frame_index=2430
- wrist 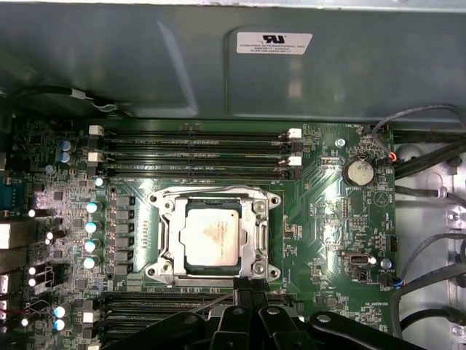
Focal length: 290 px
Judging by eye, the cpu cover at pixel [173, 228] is 0.219 m from the camera.
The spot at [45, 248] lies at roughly 0.222 m from the camera.
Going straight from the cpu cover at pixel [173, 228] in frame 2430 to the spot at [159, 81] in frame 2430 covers 0.107 m.
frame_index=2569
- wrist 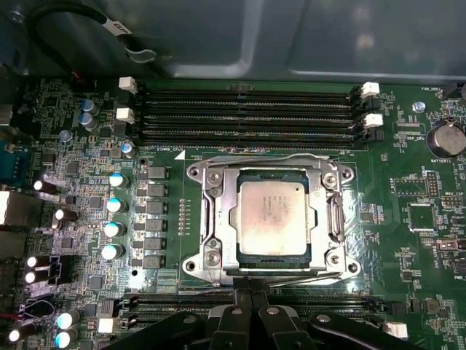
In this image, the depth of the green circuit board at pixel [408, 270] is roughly 0.169 m.
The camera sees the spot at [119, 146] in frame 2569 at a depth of 0.182 m.
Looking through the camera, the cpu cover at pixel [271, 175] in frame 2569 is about 0.179 m away.
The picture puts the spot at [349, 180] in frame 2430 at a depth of 0.225 m.
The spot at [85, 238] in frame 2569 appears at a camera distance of 0.169 m.
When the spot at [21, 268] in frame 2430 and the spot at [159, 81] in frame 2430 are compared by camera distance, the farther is the spot at [21, 268] in frame 2430.
